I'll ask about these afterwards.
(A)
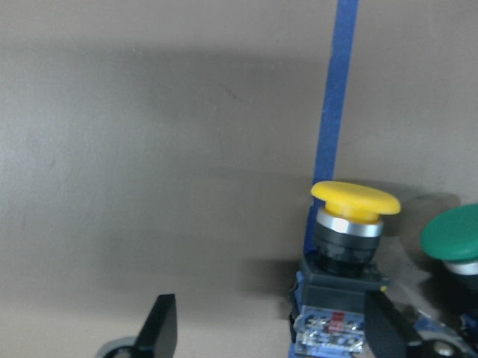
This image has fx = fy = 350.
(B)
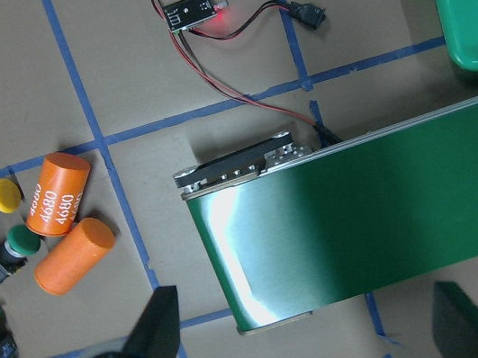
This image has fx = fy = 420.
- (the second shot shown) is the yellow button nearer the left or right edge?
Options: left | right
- left
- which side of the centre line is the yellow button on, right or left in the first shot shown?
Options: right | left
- right
